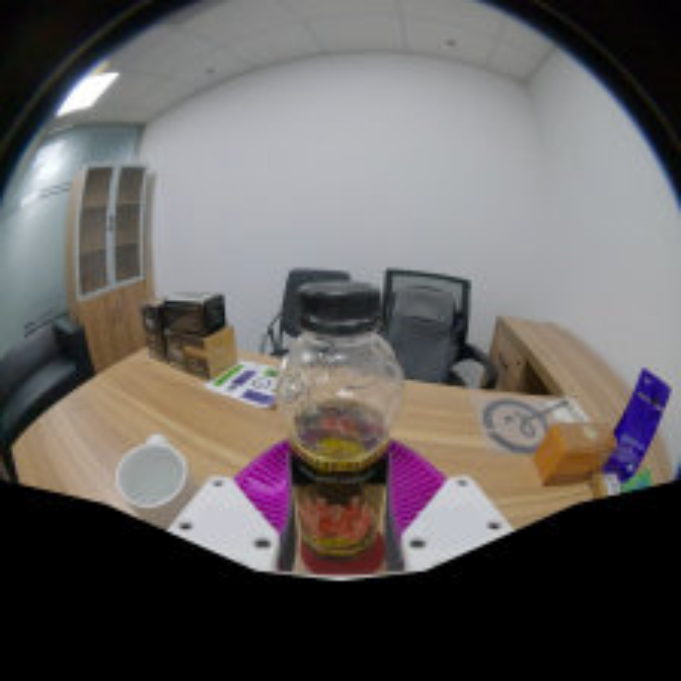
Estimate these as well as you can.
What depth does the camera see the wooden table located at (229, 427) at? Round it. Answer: approx. 39 centimeters
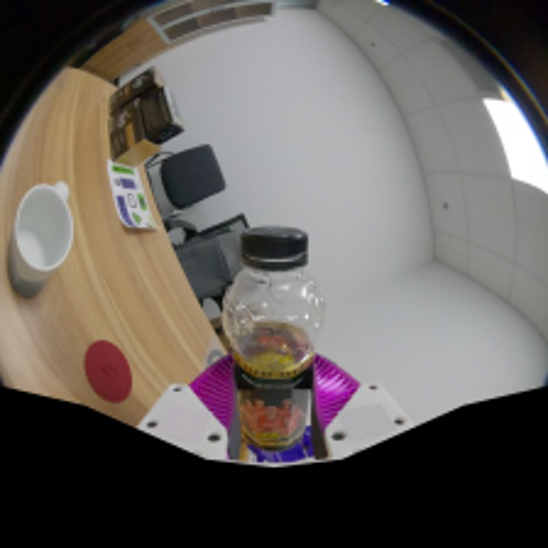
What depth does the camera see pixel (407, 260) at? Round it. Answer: approx. 180 centimeters
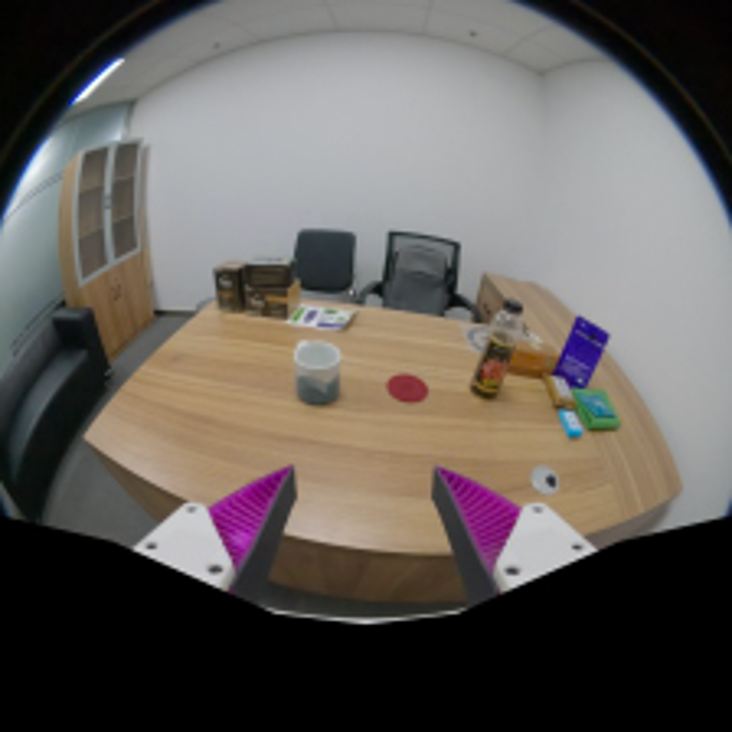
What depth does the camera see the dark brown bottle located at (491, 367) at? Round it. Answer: approx. 56 centimeters
